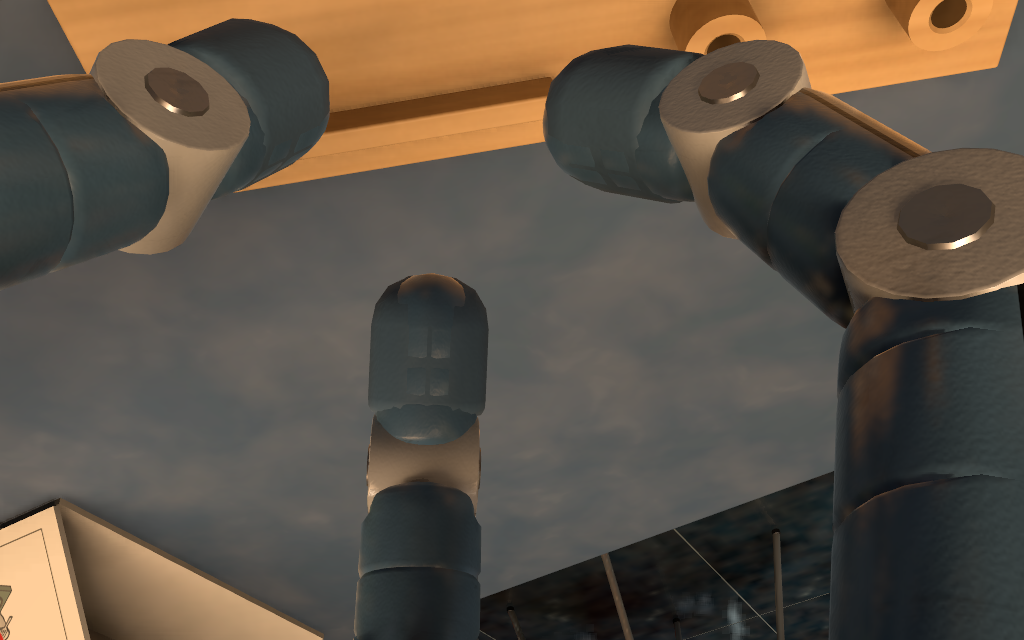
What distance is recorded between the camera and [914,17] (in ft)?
0.832

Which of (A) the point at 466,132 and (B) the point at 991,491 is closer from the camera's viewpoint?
(B) the point at 991,491

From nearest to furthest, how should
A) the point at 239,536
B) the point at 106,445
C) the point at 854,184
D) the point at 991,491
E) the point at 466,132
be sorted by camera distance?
the point at 991,491 < the point at 854,184 < the point at 466,132 < the point at 106,445 < the point at 239,536

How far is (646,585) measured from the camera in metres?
2.351

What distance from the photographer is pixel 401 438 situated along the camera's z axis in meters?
0.142

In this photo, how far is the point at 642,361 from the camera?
395 millimetres

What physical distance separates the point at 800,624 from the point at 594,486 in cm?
242.3

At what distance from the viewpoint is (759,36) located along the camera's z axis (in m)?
0.253

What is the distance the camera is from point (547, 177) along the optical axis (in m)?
0.315

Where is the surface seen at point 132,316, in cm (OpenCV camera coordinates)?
(-13.5, -0.1, 34.3)

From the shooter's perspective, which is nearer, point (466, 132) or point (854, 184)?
point (854, 184)

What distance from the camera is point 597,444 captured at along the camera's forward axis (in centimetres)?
43.8

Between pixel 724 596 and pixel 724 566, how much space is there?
0.172 metres

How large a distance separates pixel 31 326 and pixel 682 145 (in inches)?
11.91

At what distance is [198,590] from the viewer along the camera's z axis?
1.617 feet

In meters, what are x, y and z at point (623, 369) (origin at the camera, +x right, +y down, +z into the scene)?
(0.046, 0.020, 0.398)

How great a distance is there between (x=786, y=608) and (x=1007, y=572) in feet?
8.836

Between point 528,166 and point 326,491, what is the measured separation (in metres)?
0.204

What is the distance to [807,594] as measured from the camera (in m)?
2.497

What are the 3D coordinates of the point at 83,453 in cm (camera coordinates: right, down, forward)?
(-17.8, 5.5, 40.0)

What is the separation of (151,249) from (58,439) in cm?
32.7

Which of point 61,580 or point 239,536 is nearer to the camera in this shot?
point 61,580

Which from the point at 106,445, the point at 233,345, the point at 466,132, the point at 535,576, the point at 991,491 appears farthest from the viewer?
the point at 535,576
